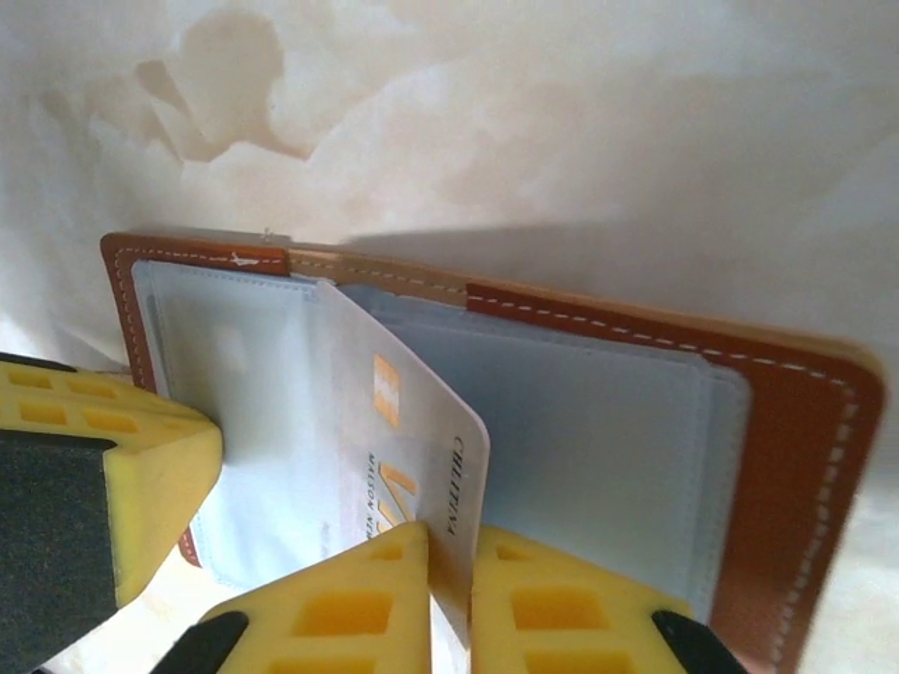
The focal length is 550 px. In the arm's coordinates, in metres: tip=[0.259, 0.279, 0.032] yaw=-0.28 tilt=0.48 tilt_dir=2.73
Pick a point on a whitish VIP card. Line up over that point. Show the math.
Whitish VIP card: pixel (401, 423)
Going straight down, the gripper lands at: (493, 493)
Gap right in the image ≈ -0.012 m
Gap up in the image ≈ 0.019 m
Image right, in the arm's axes = (cos(yaw), sin(yaw)) = (cos(-0.28), sin(-0.28)) = (0.961, -0.276)
Image up, in the arm's axes = (-sin(yaw), cos(yaw)) = (0.276, 0.961)
Move = gap right * image right + gap up * image up = -0.012 * (0.961, -0.276) + 0.019 * (0.276, 0.961) = (-0.006, 0.022) m
Goal = tip + move = (0.259, 0.279) + (-0.006, 0.022) = (0.253, 0.301) m
Length of the move = sqrt((-0.006)^2 + 0.022^2) = 0.023 m
Lined up already (within 0.02 m)? 0.023 >= 0.02, so no
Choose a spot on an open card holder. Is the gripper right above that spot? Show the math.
Open card holder: pixel (787, 423)
Going straight down, the gripper lands at: (493, 493)
Gap right in the image ≈ 0.046 m
Gap up in the image ≈ 0.026 m
Image right, in the arm's axes = (cos(yaw), sin(yaw)) = (cos(-0.28), sin(-0.28)) = (0.961, -0.276)
Image up, in the arm's axes = (-sin(yaw), cos(yaw)) = (0.276, 0.961)
Move = gap right * image right + gap up * image up = 0.046 * (0.961, -0.276) + 0.026 * (0.276, 0.961) = (0.051, 0.012) m
Goal = tip + move = (0.259, 0.279) + (0.051, 0.012) = (0.310, 0.291) m
Length of the move = sqrt(0.051^2 + 0.012^2) = 0.052 m
Lined up (within 0.02 m)? 0.052 >= 0.02, so no
